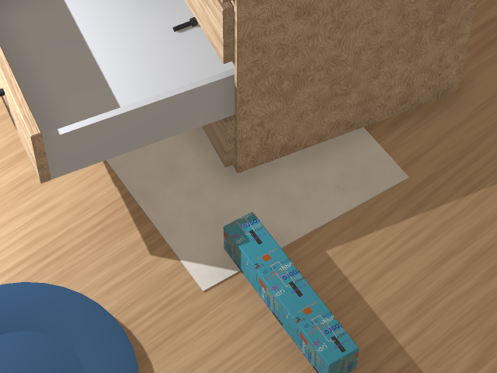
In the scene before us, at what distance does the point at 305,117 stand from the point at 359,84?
0.236 ft

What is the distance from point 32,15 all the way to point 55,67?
0.290 ft

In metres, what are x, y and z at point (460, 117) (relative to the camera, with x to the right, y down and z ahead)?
(0.257, -0.083, 1.517)

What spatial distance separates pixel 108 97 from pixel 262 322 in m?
0.304

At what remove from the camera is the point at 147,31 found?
1.462m

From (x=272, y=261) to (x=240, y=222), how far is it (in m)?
0.061

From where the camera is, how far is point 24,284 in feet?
4.446

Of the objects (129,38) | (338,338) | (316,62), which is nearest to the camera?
(338,338)

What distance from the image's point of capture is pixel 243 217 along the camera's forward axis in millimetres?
1372

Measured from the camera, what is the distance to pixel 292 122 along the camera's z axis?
1.433 metres

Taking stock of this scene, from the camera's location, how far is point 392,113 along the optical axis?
59.49 inches

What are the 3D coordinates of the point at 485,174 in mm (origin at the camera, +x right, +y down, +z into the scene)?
(277, -14, 1467)

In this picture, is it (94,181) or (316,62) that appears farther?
(94,181)

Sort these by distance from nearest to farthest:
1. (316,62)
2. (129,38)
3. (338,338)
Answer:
(338,338) → (316,62) → (129,38)

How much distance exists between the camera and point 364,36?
1.369 m

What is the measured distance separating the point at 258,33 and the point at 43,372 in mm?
416

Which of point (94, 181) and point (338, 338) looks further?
point (94, 181)

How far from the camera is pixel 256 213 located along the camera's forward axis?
56.30 inches

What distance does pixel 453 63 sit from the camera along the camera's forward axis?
1.486 meters

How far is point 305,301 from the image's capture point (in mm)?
1309

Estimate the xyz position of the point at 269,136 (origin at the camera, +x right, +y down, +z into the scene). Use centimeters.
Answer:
(2.3, -5.7, 143.4)

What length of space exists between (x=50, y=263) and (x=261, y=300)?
9.39 inches
